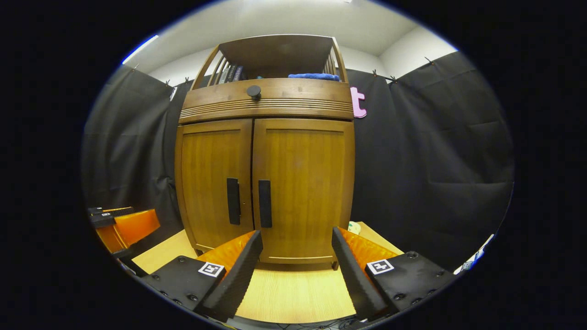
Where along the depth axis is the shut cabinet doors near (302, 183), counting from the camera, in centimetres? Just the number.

39

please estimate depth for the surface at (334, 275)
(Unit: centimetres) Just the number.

41

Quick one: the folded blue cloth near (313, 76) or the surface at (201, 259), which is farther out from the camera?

folded blue cloth near (313, 76)

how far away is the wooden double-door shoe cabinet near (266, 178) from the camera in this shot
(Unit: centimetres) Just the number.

39

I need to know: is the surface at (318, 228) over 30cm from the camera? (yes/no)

yes

